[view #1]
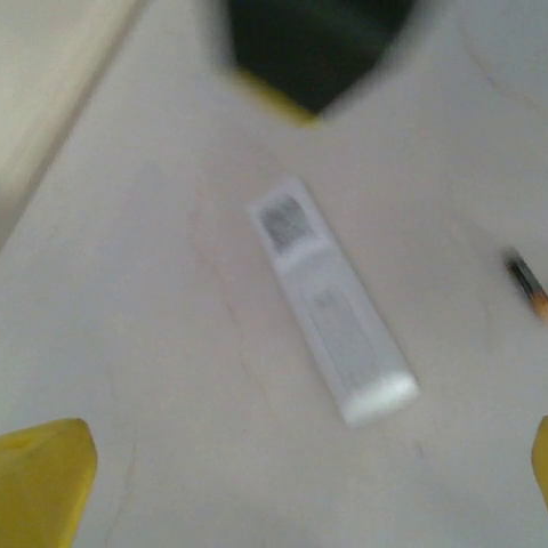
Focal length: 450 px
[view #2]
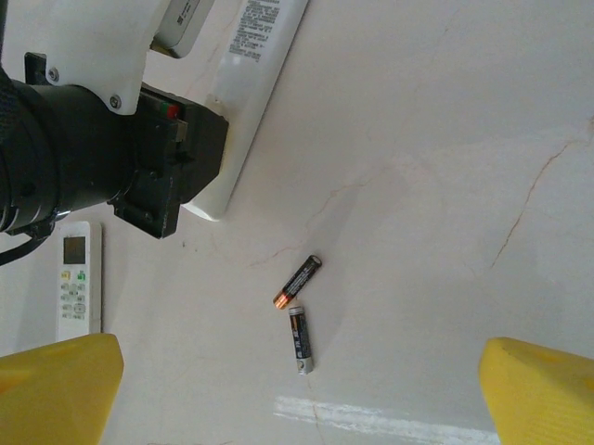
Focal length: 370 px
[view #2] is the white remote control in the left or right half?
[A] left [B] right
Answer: A
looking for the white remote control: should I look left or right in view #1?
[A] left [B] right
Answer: B
